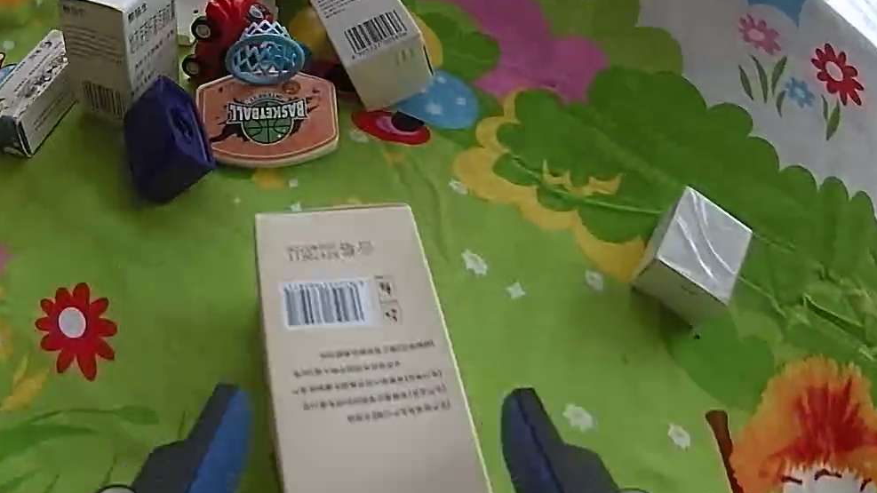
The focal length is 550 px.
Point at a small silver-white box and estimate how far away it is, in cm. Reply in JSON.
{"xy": [694, 255], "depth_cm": 20.4}
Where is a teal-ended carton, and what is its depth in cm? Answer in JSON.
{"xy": [27, 108], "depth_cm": 20.9}
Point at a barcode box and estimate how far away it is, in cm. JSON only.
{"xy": [370, 33], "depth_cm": 24.2}
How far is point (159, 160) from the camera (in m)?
0.204
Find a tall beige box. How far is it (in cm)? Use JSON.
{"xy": [365, 361], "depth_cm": 14.4}
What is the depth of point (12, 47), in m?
0.269
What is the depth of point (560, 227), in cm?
24.6
